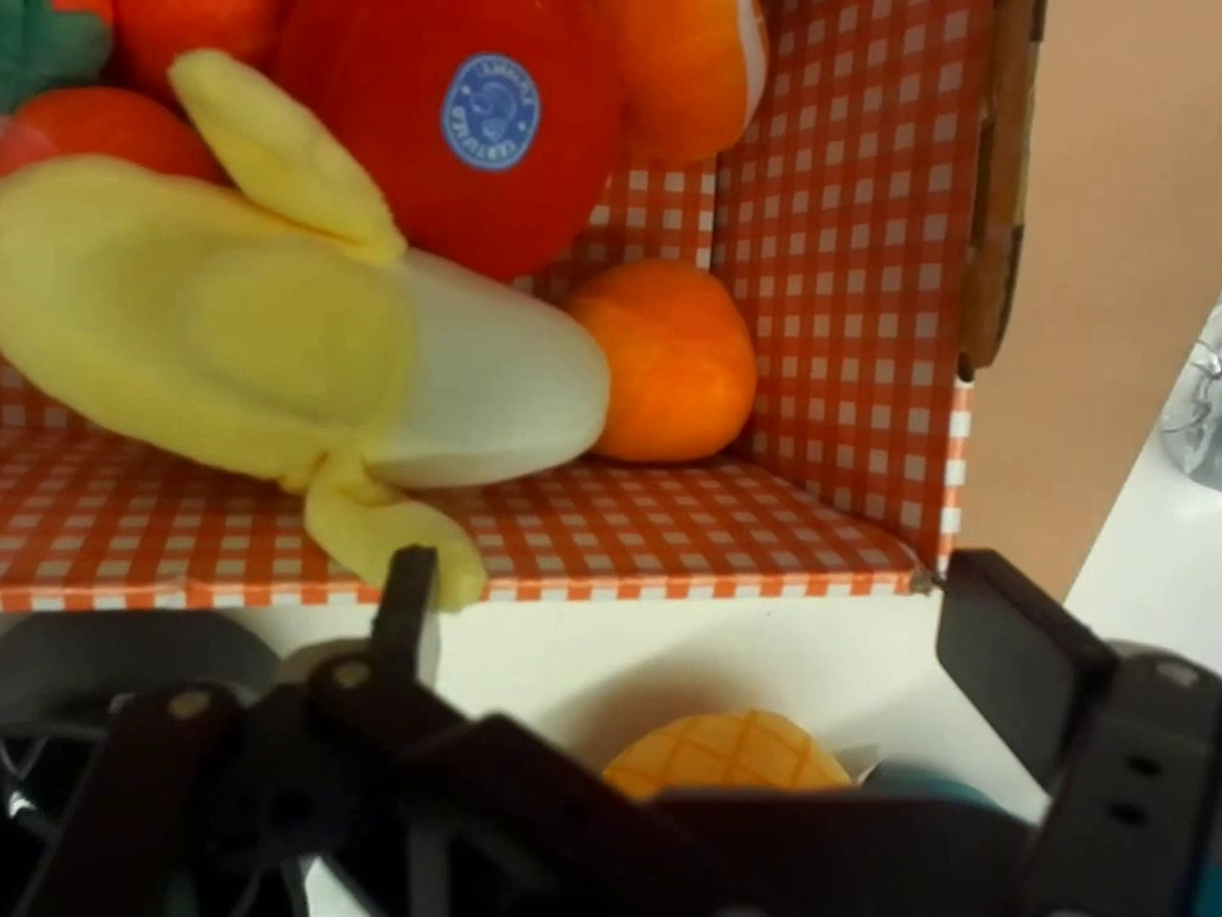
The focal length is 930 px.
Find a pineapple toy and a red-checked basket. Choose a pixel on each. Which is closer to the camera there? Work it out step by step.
Pineapple toy: pixel (731, 753), depth ≈ 29.7 cm
Red-checked basket: pixel (833, 228), depth ≈ 23.0 cm
Compare the depths: 23.0 < 29.7
Closer to the camera: red-checked basket
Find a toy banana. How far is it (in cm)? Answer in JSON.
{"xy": [182, 305], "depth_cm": 14.7}
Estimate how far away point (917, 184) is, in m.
0.208
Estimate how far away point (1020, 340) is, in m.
0.311
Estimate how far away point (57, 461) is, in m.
0.227
